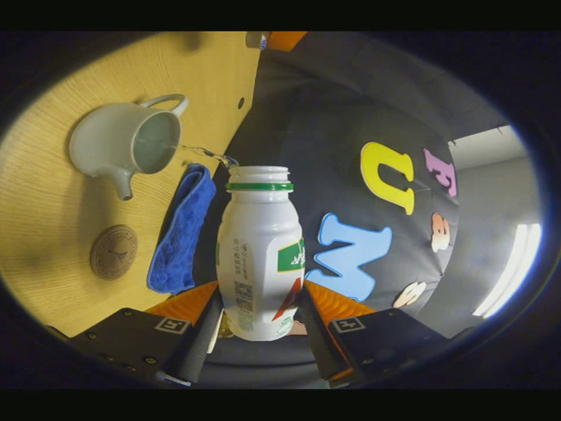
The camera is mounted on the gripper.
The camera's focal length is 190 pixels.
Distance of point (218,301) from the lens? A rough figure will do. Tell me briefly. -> 4 inches from the camera.
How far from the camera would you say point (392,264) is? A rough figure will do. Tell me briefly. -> 22 inches or so.
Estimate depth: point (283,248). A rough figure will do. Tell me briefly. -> Approximately 4 inches.
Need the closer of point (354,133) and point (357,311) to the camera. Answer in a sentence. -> It's point (357,311).
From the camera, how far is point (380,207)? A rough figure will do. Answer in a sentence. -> Its depth is about 23 inches.
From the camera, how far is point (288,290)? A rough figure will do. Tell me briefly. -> 4 inches from the camera.
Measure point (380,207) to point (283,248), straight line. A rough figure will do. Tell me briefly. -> Just about 24 inches.
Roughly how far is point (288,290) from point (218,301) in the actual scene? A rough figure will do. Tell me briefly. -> Looks like 2 inches.
